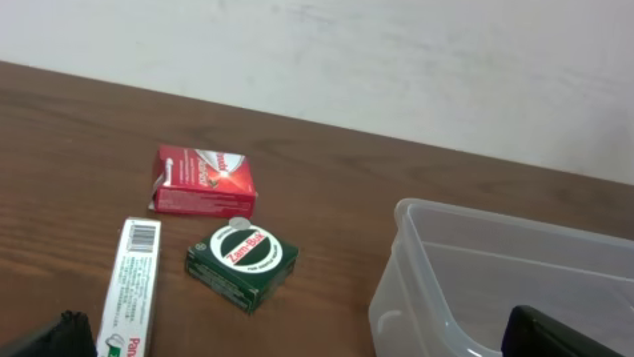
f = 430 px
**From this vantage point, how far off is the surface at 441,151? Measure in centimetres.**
That's 67.0 centimetres.

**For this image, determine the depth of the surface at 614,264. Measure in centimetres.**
Somewhere near 34.4 centimetres.

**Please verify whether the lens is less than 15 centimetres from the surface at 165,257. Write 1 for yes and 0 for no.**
0

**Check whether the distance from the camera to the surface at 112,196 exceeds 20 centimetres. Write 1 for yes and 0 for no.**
1

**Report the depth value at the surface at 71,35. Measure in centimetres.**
52.6 centimetres or so.

